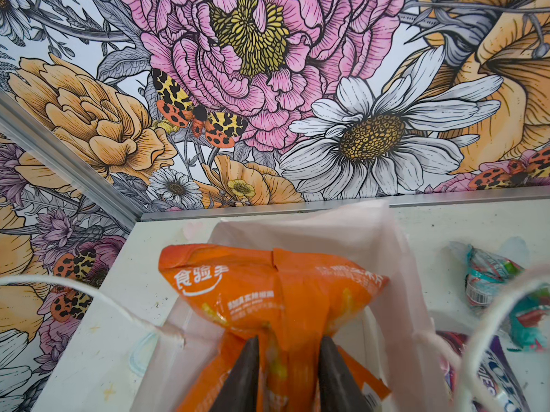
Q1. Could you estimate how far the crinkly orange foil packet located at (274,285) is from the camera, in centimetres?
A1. 9.0 cm

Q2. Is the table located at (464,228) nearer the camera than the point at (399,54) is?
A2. No

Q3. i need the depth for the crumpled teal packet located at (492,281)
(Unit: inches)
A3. 10.5 in

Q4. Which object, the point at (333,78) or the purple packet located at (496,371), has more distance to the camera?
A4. The point at (333,78)

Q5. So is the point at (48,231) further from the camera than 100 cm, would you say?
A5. No

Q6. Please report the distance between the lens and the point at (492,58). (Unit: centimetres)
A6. 27.5 cm

